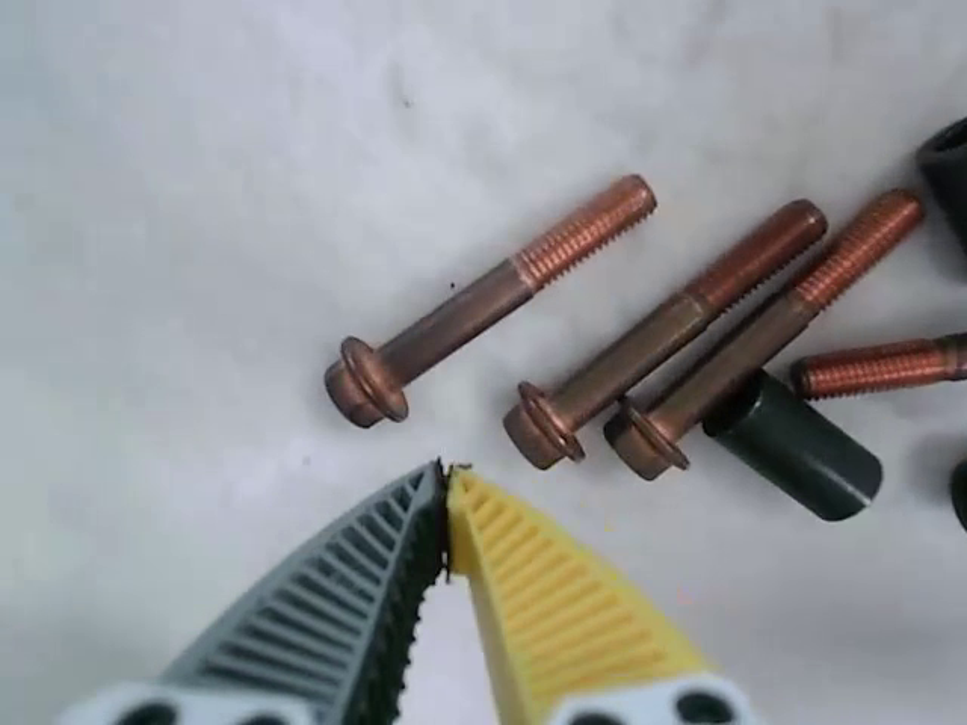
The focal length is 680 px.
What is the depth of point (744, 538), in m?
0.170
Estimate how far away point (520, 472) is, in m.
0.166
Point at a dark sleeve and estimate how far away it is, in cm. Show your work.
Location: (793, 447)
Edges: (731, 398), (869, 504)
Size in pixels = √((869 − 731)² + (504 − 398)²) = 174 px
Physical size ≈ 3.7 cm
Depth = focal length × physical size / size in pixels = 680 × 3.7 / 174 = 14.5 cm
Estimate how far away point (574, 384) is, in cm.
14.8
